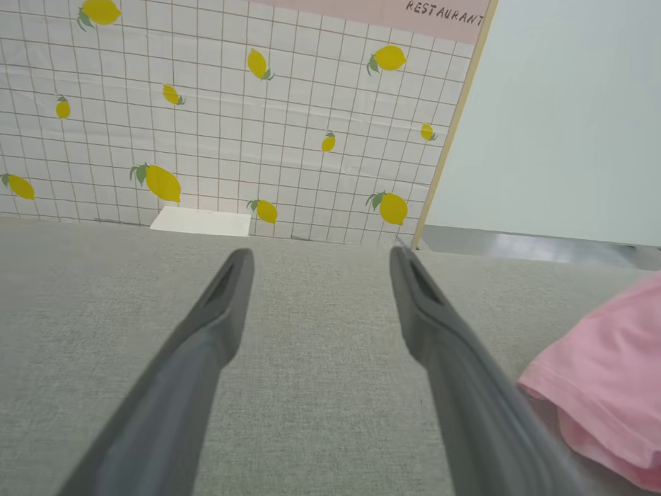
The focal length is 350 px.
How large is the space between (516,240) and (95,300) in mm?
1302

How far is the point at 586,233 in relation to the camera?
126.2cm

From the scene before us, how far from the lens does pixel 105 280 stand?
272mm

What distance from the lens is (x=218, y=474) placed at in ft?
0.553

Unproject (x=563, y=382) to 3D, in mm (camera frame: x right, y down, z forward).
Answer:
(146, 85, 226)

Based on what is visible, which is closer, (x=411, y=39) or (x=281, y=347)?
(x=281, y=347)

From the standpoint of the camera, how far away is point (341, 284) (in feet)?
1.069

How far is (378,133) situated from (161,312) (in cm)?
68.5

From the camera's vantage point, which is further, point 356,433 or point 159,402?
point 356,433

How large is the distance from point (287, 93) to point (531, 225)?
0.948m

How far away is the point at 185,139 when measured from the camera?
74.9 centimetres

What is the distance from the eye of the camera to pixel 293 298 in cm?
29.2

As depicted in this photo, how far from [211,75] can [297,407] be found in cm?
70.4

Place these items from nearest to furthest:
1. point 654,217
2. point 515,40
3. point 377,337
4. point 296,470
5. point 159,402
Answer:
point 159,402 < point 296,470 < point 377,337 < point 515,40 < point 654,217

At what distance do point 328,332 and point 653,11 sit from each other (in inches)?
49.95

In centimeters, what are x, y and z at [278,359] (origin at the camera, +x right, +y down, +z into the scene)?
(-3.6, 7.5, 23.5)

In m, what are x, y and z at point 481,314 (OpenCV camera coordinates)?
(0.136, 0.060, 0.322)

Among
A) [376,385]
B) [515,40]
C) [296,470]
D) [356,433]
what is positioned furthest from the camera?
[515,40]

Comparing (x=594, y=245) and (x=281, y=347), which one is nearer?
(x=281, y=347)

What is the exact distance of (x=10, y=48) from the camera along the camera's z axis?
60.0 cm

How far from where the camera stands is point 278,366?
23.0cm

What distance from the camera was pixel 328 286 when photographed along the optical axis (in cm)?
32.0

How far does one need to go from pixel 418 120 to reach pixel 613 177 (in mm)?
798
